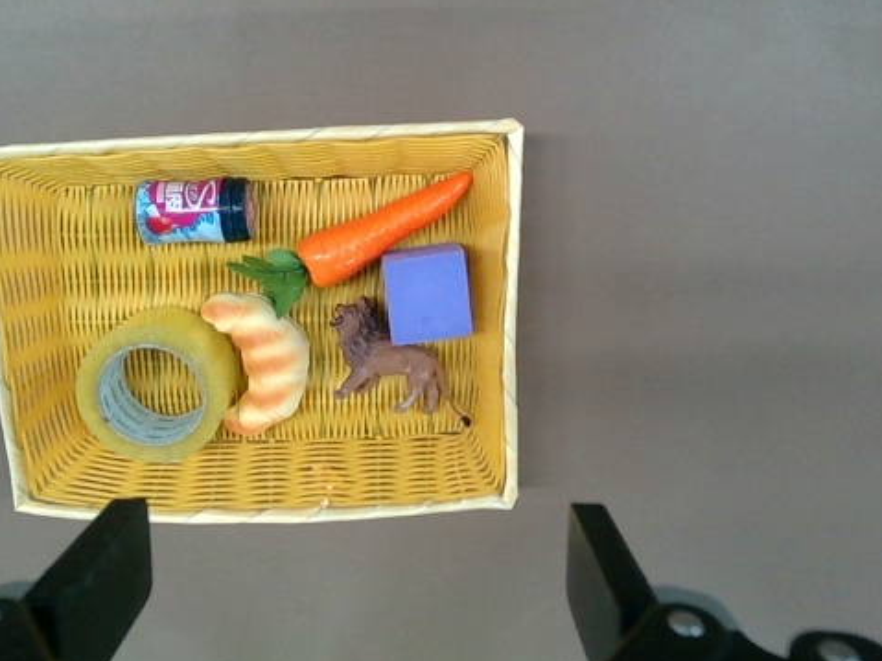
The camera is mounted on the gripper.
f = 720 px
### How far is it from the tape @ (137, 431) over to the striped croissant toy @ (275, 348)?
Best guess: 0.13 m.

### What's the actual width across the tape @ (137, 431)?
0.12 m wide.

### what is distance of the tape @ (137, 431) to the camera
Maybe 0.55 m.

